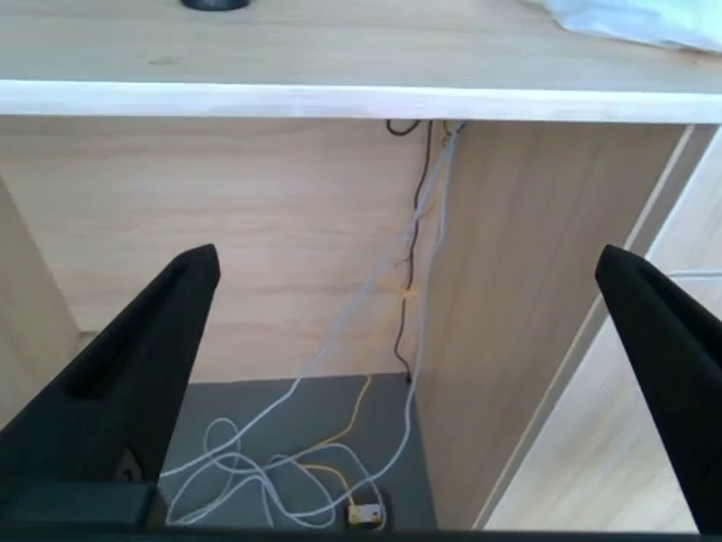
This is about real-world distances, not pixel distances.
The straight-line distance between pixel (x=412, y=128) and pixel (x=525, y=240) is 318 mm.
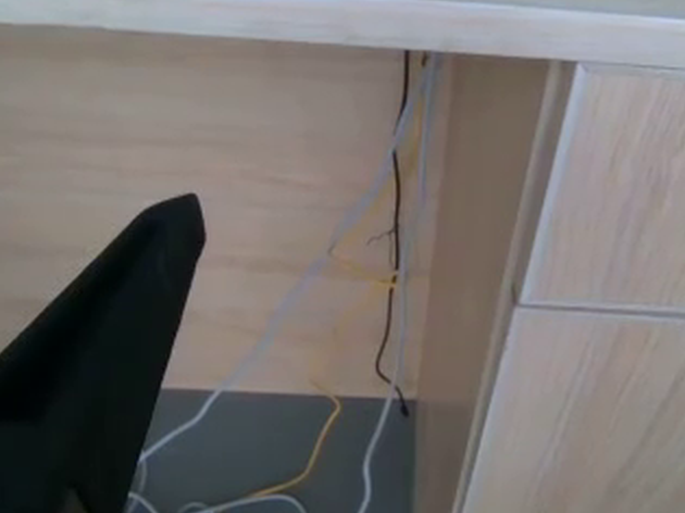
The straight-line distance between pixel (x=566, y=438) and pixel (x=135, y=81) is 630 mm.
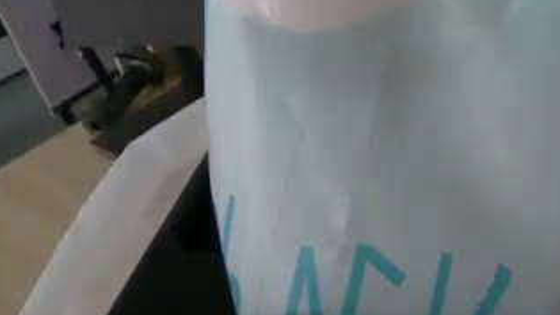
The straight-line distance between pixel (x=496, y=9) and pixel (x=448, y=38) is 6 mm.
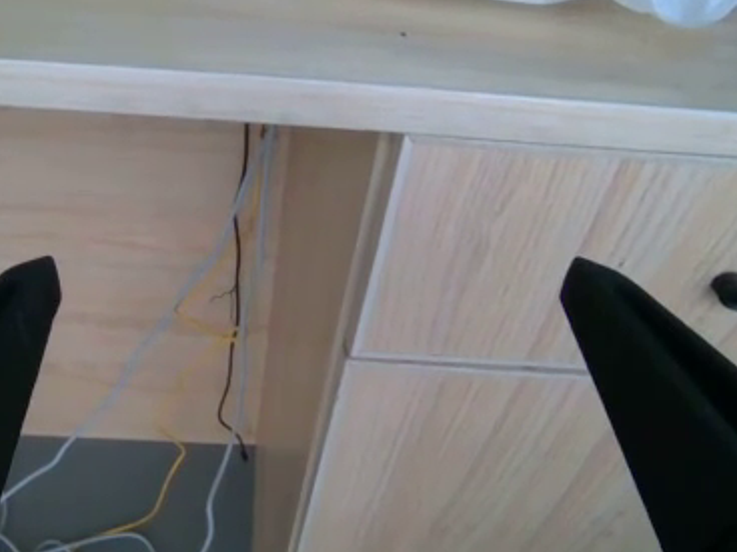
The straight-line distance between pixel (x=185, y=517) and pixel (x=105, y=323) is 358 mm.
